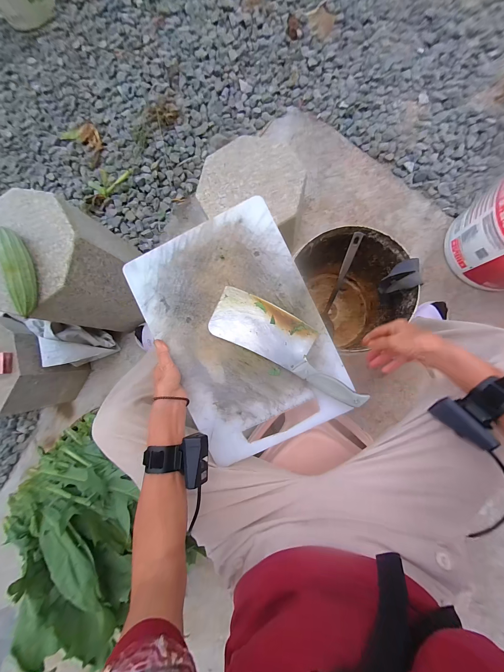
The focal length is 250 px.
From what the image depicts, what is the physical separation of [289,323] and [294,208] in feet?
1.221

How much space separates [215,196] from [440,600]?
83.8 centimetres

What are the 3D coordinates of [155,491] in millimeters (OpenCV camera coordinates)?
(-130, 211, 336)

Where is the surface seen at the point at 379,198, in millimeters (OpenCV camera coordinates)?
(424, -458, 822)

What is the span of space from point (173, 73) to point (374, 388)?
1.342 m

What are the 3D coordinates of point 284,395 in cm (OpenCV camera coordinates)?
(5.5, 10.2, 42.7)

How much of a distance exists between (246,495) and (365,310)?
62.9cm

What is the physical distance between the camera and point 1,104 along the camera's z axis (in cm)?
101.6

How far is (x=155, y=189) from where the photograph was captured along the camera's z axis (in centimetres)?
92.5

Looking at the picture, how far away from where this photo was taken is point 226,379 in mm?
427

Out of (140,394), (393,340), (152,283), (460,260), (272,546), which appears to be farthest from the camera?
(460,260)

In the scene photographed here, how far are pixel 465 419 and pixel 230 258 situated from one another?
1.312 feet

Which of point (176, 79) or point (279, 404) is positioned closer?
point (279, 404)

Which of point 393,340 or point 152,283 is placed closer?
point 393,340

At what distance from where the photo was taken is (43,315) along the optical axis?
0.547 meters

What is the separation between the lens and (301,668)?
19.4 centimetres

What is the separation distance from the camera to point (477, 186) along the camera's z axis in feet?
2.603

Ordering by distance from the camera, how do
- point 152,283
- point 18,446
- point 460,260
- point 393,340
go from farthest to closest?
1. point 18,446
2. point 460,260
3. point 152,283
4. point 393,340

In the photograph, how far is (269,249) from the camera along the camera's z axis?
416mm

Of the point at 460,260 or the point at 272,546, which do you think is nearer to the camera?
the point at 272,546

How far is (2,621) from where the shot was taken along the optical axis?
0.860 metres

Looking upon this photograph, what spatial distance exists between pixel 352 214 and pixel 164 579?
0.985 metres

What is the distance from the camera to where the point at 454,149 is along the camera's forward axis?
806 millimetres
